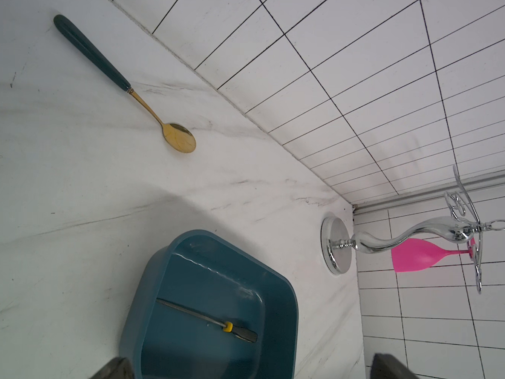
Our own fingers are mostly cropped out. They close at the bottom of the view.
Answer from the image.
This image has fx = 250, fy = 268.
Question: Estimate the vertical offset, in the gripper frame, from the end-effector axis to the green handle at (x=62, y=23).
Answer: up by 142 millimeters

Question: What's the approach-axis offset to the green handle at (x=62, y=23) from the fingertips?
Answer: about 266 millimeters

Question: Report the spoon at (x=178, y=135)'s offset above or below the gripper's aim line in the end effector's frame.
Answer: up by 29 millimeters

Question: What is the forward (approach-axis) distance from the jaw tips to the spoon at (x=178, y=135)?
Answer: about 309 millimeters

